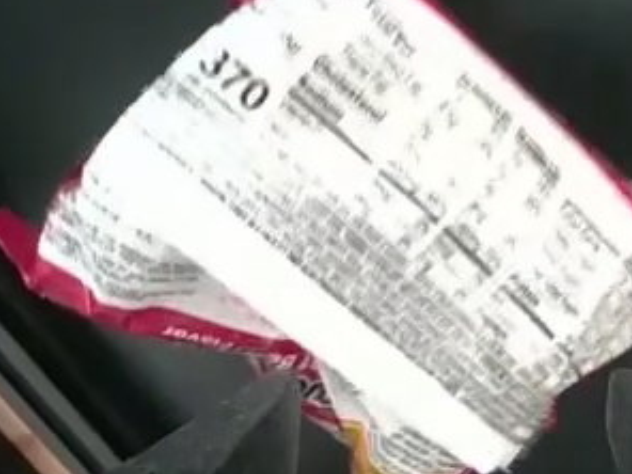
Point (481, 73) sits 11.1 cm from the camera.
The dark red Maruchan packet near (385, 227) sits 10.7 cm from the camera.
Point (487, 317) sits 11.2 cm from the camera.
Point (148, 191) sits 10.3 cm from the camera.
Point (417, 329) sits 11.0 cm from the camera.
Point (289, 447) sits 9.5 cm from the camera.
